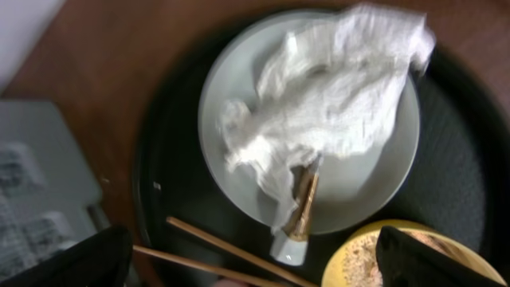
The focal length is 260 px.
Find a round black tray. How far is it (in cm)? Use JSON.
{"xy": [452, 198], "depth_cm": 20.3}
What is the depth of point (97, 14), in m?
0.33
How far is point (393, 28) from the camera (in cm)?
16.9
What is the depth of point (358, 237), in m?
0.21
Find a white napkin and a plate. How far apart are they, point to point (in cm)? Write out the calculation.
White napkin: at (331, 80), depth ≈ 19.0 cm
Plate: at (360, 182), depth ≈ 22.6 cm
Difference in the image plane ≈ 8.8 cm
Depth difference = 22.6 − 19.0 = 3.6 cm
Total distance = √(difference in the image plane² + depth difference²) = √(8.8² + 3.6²) = 9.5 cm
